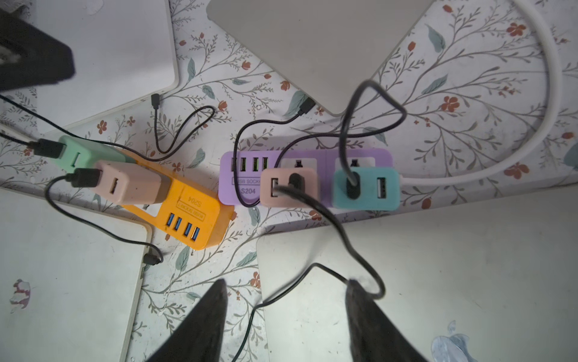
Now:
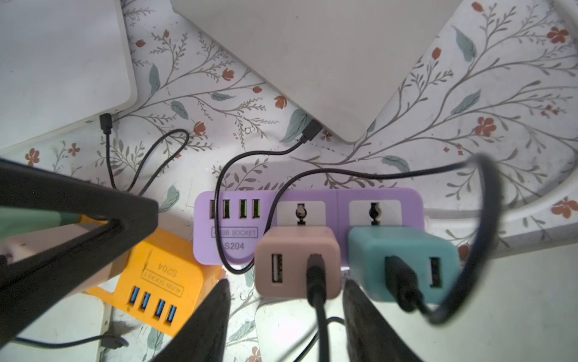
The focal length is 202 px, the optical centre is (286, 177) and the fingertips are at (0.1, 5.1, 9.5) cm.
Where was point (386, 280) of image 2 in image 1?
[347, 192]
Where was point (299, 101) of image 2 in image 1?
[298, 83]
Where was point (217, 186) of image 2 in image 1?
[234, 148]
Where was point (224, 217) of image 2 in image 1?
[241, 170]
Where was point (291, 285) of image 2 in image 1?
[284, 198]
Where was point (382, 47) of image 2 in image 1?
[364, 40]
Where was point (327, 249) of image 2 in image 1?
[308, 173]
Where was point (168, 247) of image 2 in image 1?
[196, 186]
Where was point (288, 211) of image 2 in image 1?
[288, 165]
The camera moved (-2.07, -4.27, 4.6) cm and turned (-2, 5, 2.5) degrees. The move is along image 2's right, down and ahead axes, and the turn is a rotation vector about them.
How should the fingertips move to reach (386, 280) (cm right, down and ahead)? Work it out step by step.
Match in image 1: (347, 192)
Lens distortion: small
With the camera's turn undone = (347, 192) rotated by (2, -5, -2.5) degrees = (329, 182)
Parallax in y = 182 - 280 = -98 px
Pixels from centre = 182 - 177 = 5 px
Depth = (focal length · move down - pixels from centre · move ahead) / parallax = (202 · (-4.27) - 5 · 4.6) / (-98) = (-862.54 - 23) / (-98) = -885.54 / (-98) = 9.0 cm
Right of the camera ≈ 4.5 cm
Down from the camera ≈ 4.3 cm
From the fingertips = (right, down, depth) - fingertips = (4.5, 4.3, 9.0) - (0.1, 5.1, 9.5) = (4.4, -0.8, -0.5) cm
Between the fingers? maybe
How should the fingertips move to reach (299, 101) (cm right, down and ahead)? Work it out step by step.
Match in image 1: (298, 83)
Lens distortion: small, but non-square pixels can throw off triangulation
Depth by eye ≈ 16.6 cm
Right of the camera ≈ 1.1 cm
Down from the camera ≈ -5.8 cm
From the fingertips = (right, down, depth) - fingertips = (1.1, -5.8, 16.6) - (0.1, 5.1, 9.5) = (1.0, -10.9, 7.1) cm
Between the fingers? no
